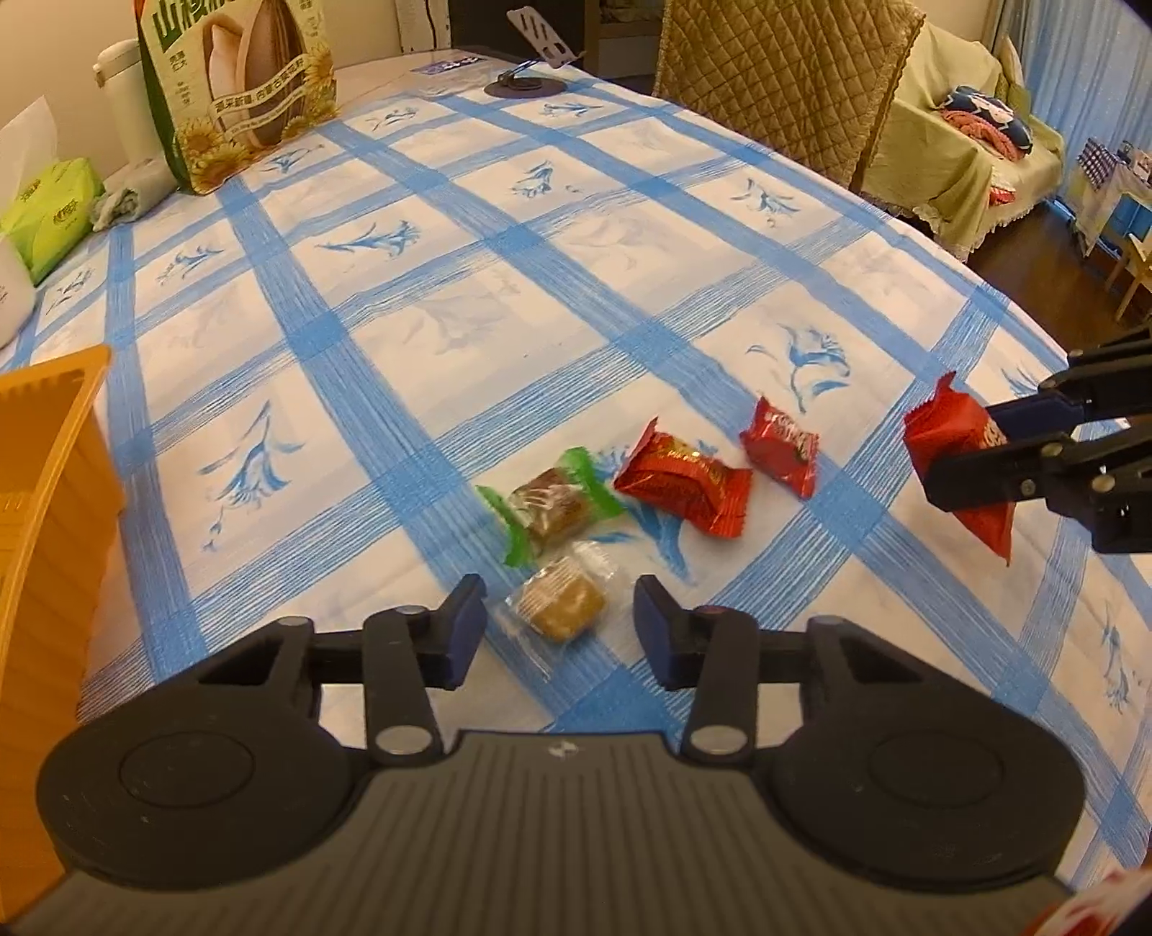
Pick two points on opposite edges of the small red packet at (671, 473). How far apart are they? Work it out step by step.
Actual span ~ 4.5 cm
Edge pixels: (632, 452), (744, 512)
Span in the image = sqrt((744 - 632)**2 + (512 - 452)**2) = 127 px
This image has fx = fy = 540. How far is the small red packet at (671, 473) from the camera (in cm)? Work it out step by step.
Depth = focal length * actual span / span in the image = 540 * 4.5 / 127 = 19.1 cm
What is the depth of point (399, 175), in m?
0.345
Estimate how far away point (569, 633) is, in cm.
15.5
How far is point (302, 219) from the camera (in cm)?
31.4
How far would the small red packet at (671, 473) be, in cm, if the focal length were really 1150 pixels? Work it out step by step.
Depth = focal length * actual span / span in the image = 1150 * 4.5 / 127 = 40.7 cm
